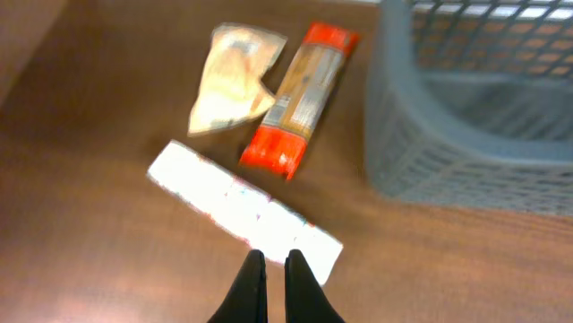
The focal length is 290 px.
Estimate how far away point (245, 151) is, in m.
0.450
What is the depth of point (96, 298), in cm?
39.5
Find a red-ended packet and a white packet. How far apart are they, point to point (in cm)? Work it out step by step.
Red-ended packet: at (273, 152), depth ≈ 43.9 cm
White packet: at (235, 99), depth ≈ 48.1 cm
Difference in the image plane ≈ 11.1 cm
Depth difference = 48.1 - 43.9 = 4.2 cm
Distance = sqrt(difference in the image plane^2 + depth difference^2) = sqrt(11.1^2 + 4.2^2) = 11.9 cm
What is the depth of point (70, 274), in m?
0.407
